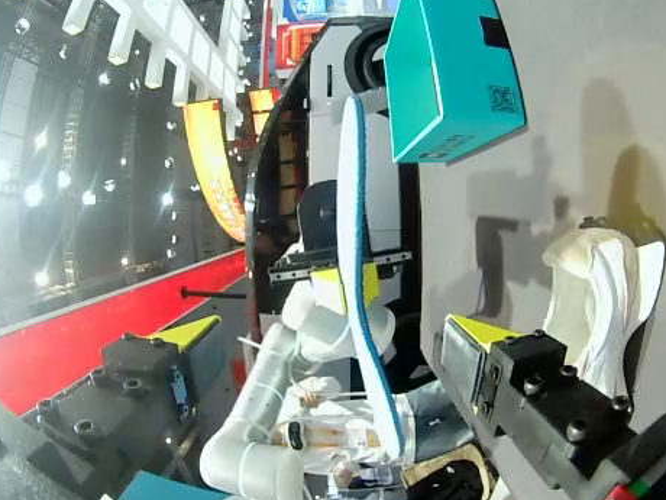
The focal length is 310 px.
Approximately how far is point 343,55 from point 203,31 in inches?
220.08

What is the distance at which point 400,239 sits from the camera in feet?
9.080

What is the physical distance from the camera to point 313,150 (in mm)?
2611

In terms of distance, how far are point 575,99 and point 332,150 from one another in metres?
2.503

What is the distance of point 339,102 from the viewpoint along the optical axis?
257.2 cm

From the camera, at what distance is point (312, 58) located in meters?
2.511

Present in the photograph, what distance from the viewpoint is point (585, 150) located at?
24.5cm

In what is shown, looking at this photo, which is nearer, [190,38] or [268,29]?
[190,38]

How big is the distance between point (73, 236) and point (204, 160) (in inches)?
129.15

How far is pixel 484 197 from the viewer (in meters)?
0.533

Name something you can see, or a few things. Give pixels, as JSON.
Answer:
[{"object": "insole", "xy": [352, 212]}, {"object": "shoe", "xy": [603, 286]}]

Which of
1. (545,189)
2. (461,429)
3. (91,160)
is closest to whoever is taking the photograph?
(545,189)

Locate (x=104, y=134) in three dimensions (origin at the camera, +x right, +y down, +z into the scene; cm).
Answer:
(-423.5, -198.0, 422.0)

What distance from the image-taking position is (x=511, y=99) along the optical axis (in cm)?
34.9

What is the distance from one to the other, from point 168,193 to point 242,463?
661.0 cm

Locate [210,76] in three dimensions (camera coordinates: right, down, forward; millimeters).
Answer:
(-3014, -4134, 6170)

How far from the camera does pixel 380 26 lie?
2.452 m

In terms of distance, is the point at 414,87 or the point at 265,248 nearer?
the point at 414,87
